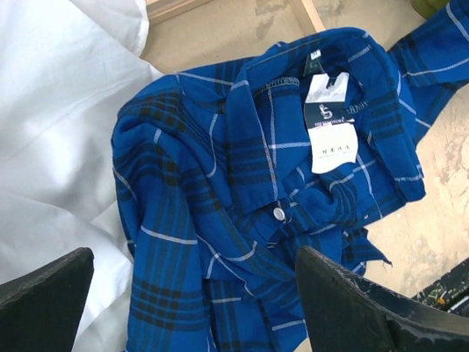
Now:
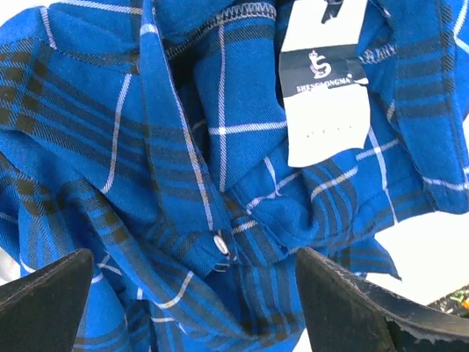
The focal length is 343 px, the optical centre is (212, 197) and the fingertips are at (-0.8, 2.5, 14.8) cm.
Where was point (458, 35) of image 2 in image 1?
[399, 96]
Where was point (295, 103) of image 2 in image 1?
[314, 132]
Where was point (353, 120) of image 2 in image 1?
[348, 142]
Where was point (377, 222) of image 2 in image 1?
[369, 213]
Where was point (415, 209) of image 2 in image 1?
[392, 207]
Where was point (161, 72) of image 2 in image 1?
[249, 105]
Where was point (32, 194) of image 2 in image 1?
[173, 171]
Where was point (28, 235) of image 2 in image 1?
[158, 204]
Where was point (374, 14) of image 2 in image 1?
[352, 86]
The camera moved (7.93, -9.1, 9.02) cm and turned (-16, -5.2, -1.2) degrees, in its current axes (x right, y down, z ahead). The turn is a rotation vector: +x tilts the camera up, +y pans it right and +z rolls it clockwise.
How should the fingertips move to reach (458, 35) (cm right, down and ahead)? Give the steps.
In image 1: (399, 96)
Lens distortion: small
Corrected for the turn = (399, 96) rotated by (16, 5.2, 1.2) degrees = (476, -26)
Shift in y = -26 - 35 = -61 px
Pixels from centre = -26 - 197 = -223 px
Depth = (focal length * move down - pixels from centre * move ahead) / shift = (343 * (-9.1) - (-223) * 9.02) / (-61) = (-3121.3 - (-2011.46)) / (-61) = -1109.84 / (-61) = 18.2 cm
Right of the camera ≈ 13.3 cm
Down from the camera ≈ -8.7 cm
From the fingertips = (right, down, depth) - fingertips = (13.3, -8.7, 18.2) - (-0.8, 2.5, 14.8) = (14.1, -11.2, 3.4) cm
If I closed now, would that point be between the fingertips? no
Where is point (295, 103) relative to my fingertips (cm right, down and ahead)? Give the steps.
In image 1: (314, 132)
Lens distortion: small
Corrected for the turn = (314, 132) rotated by (16, 5.2, 1.2) degrees = (364, 23)
Shift in y = 23 - 103 = -80 px
Pixels from centre = 23 - 197 = -174 px
Depth = (focal length * move down - pixels from centre * move ahead) / shift = (343 * (-9.1) - (-174) * 9.02) / (-80) = (-3121.3 - (-1569.48)) / (-80) = -1551.82 / (-80) = 19.4 cm
Right of the camera = (x - centre x) * depth / focal length = (295 - 212) * 19.4 / 343 = 4.7 cm
Down from the camera = (y - centre y) * depth / focal length = (103 - 197) * 19.4 / 343 = -5.3 cm
From the fingertips = (right, down, depth) - fingertips = (4.7, -5.3, 19.4) - (-0.8, 2.5, 14.8) = (5.5, -7.8, 4.6) cm
If I closed now, would that point be between the fingertips? no
